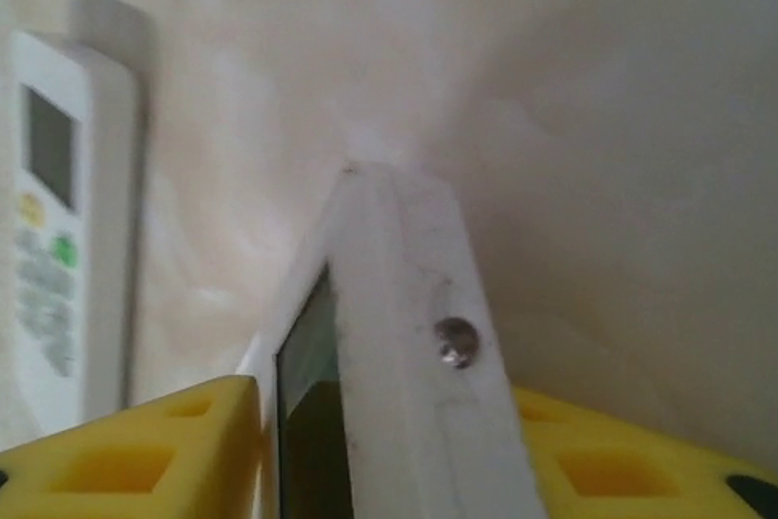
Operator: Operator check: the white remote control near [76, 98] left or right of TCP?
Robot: left
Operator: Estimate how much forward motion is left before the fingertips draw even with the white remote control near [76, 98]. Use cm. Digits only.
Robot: 7.9
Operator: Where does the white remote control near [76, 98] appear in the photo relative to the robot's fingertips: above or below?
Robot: above
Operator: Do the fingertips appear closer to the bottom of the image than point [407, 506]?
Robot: no
